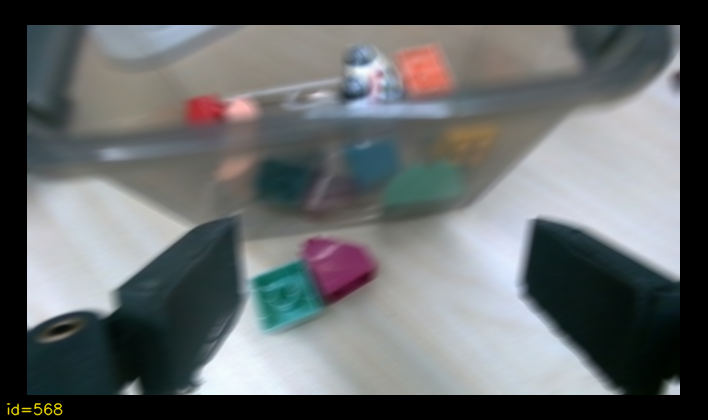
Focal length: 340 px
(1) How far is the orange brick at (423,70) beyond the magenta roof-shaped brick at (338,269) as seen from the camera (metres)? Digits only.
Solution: 0.064
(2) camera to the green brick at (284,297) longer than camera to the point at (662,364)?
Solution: yes
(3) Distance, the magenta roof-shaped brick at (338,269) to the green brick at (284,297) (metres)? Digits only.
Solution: 0.038
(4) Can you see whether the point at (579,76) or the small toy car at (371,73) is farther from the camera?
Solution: small toy car at (371,73)
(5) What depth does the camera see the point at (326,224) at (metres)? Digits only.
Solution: 0.216
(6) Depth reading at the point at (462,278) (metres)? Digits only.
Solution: 0.209
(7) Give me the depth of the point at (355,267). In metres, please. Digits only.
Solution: 0.182
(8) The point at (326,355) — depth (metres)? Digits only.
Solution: 0.193
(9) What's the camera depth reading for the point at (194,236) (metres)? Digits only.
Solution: 0.080
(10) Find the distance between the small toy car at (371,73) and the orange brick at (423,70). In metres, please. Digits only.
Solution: 0.049
